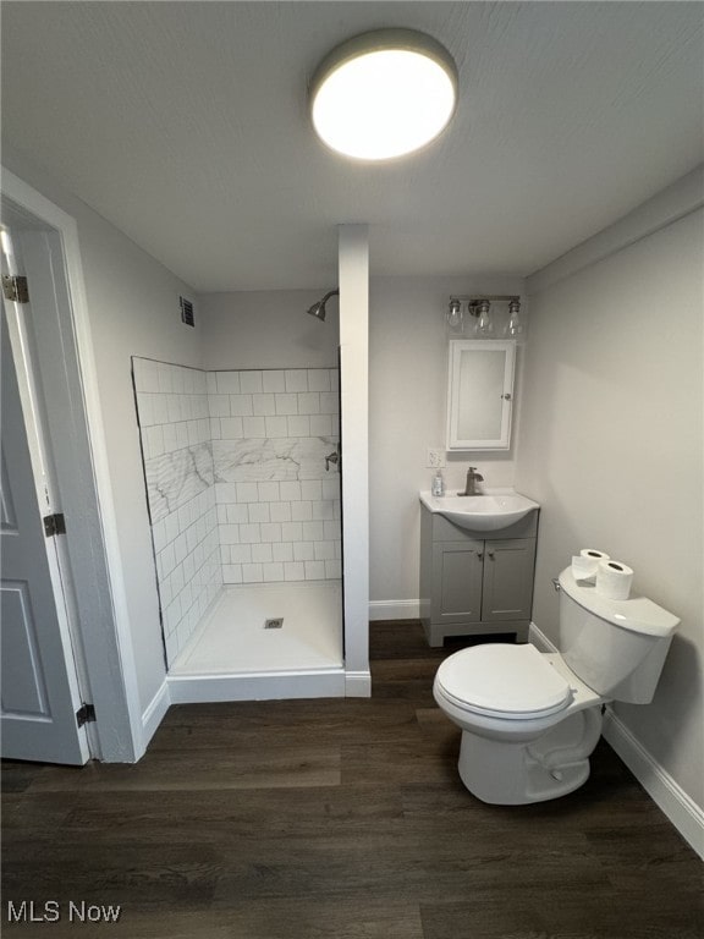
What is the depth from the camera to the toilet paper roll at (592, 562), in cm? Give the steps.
Edges: (571, 559), (609, 559)
True size across the view ≈ 15.2 cm
Apparent size = 609 − 571 = 38 px
Focal length ≈ 360 px
Distance from the camera = focal length × true size / apparent size = 360 × 15.2 / 38 = 144.0 cm
